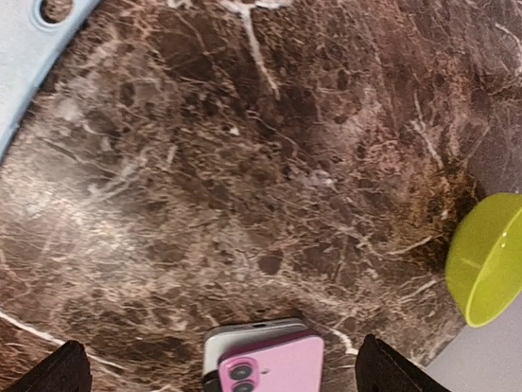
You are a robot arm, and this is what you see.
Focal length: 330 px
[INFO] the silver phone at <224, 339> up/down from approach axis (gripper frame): 2.9 inches down
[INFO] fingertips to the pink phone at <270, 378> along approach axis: 2.3 inches
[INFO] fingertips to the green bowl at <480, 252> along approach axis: 2.9 inches
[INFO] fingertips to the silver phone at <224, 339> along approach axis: 2.8 inches
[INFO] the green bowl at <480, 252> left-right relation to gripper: right
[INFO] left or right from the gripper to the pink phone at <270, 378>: right
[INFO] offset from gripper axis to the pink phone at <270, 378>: 1.2 inches right / 4.0 inches down
